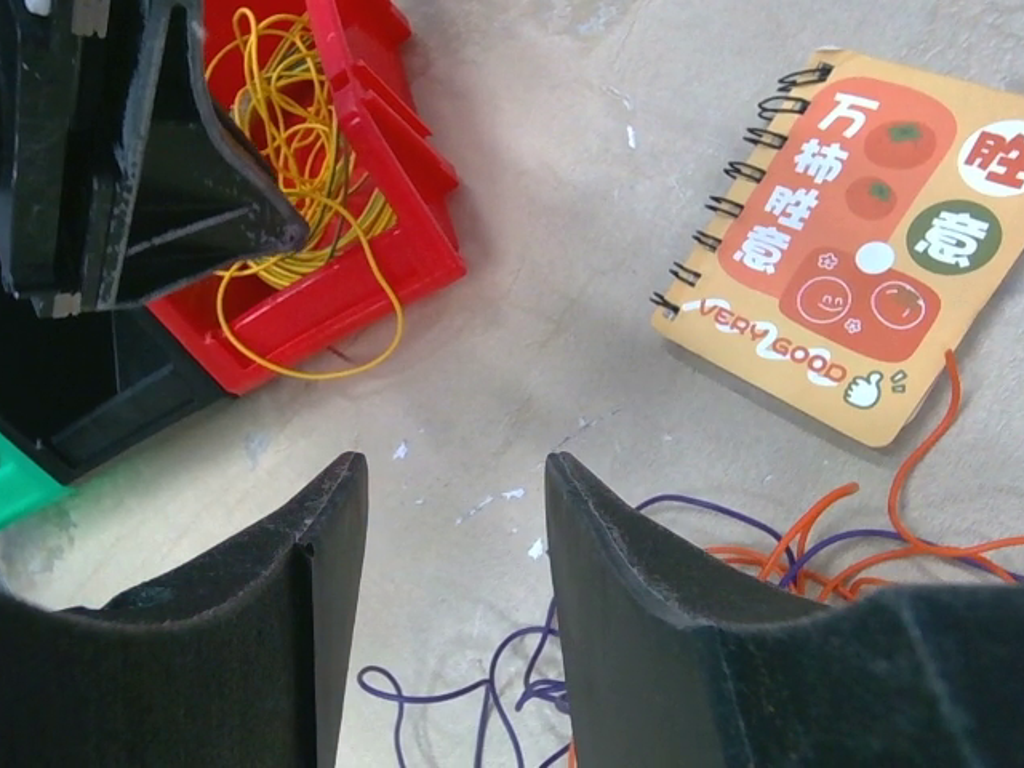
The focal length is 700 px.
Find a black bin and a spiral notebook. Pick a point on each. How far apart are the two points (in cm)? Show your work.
Black bin: at (79, 383), depth ≈ 36.8 cm
Spiral notebook: at (909, 168), depth ≈ 20.1 cm
Difference in the image plane ≈ 34.0 cm
Depth difference = 36.8 − 20.1 = 16.7 cm
Straight-line distance = √(difference in the image plane² + depth difference²) = √(34.0² + 16.7²) = 37.9 cm
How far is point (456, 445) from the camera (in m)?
0.274
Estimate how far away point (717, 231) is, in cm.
22.5
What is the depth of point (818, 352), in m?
0.203
